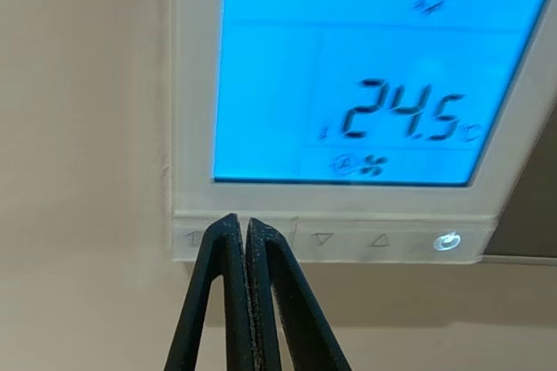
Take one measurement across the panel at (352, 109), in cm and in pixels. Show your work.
Actual span: about 8.5 cm
Edge pixels: (172, 109), (551, 109)
Apparent span = 551 - 172 = 379 px
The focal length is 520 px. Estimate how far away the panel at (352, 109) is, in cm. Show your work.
Distance from the camera = focal length * actual span / apparent span = 520 * 8.5 / 379 = 11.7 cm
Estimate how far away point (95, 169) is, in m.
0.142
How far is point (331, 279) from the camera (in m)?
0.169
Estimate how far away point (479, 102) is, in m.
0.115
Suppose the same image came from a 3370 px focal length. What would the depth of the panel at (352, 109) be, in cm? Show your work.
Distance from the camera = focal length * actual span / apparent span = 3370 * 8.5 / 379 = 75.6 cm
